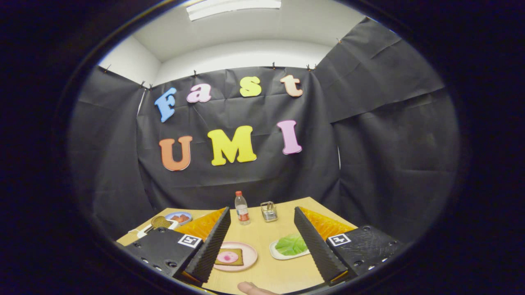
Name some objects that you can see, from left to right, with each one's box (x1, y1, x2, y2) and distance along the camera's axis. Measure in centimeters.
- black curtain: [137, 67, 339, 212]; 105.5 cm
- colorful foam letter: [154, 87, 176, 123]; 90.3 cm
- colorful foam letter: [159, 136, 192, 171]; 88.8 cm
- colorful foam letter: [187, 84, 211, 103]; 98.3 cm
- colorful foam letter: [208, 125, 256, 166]; 100.6 cm
- plastic bottle: [235, 191, 250, 225]; 60.2 cm
- colorful foam letter: [240, 77, 262, 97]; 105.2 cm
- colorful foam letter: [277, 120, 302, 154]; 104.3 cm
- colorful foam letter: [280, 75, 303, 97]; 109.4 cm

